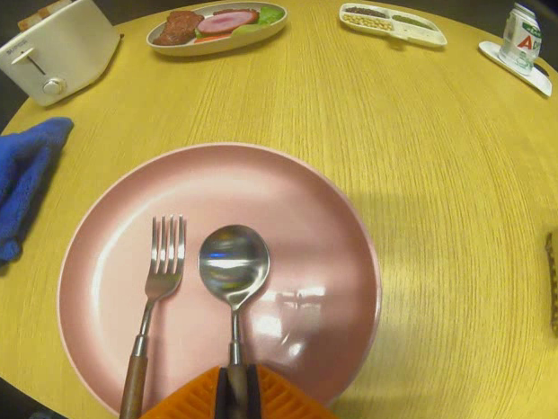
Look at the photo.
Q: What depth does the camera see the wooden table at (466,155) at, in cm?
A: Maybe 20.5 cm.
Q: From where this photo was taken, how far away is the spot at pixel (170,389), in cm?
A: Maybe 12.7 cm.
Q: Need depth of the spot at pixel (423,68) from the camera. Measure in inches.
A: Depth: 11.1 in.
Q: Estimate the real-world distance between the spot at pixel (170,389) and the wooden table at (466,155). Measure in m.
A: They're about 0.286 m apart.
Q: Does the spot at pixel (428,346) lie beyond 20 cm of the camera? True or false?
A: False
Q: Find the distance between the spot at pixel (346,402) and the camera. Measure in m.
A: Approximately 0.121 m.
